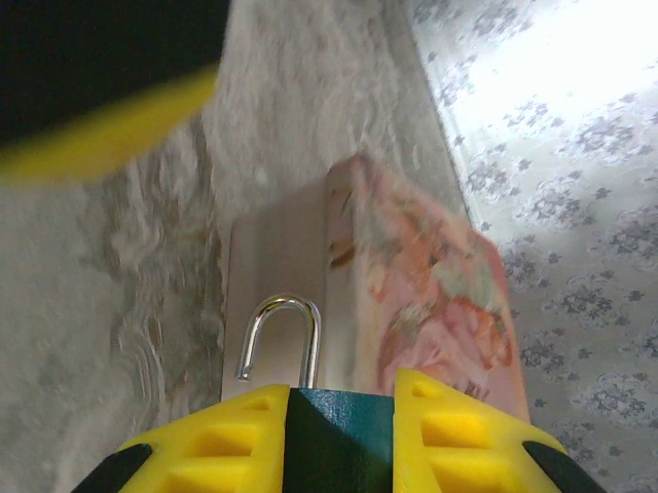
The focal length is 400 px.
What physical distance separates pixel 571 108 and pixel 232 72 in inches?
15.03

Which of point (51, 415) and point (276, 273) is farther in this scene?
point (276, 273)

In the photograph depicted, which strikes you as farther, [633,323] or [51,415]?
[633,323]

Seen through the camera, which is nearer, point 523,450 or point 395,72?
point 523,450

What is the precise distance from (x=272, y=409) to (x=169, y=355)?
11.7 cm

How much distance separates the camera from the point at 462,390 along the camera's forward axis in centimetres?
19.6

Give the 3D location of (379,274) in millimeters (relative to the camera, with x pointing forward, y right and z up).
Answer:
(163, 20, -11)

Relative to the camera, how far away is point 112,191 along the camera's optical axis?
176 millimetres

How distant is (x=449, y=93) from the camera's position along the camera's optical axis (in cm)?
51.6

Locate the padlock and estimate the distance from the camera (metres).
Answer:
[339, 437], 0.077 metres

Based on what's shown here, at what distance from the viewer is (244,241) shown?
0.695 ft

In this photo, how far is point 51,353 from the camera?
0.144 m

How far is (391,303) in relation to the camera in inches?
6.48

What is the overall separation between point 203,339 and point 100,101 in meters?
0.155

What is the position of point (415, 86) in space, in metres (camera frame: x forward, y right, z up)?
(0.493, 0.105, 0.198)

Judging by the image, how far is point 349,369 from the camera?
0.142 meters

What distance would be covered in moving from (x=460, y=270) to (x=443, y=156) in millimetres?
313

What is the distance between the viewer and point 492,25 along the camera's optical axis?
18.75 inches
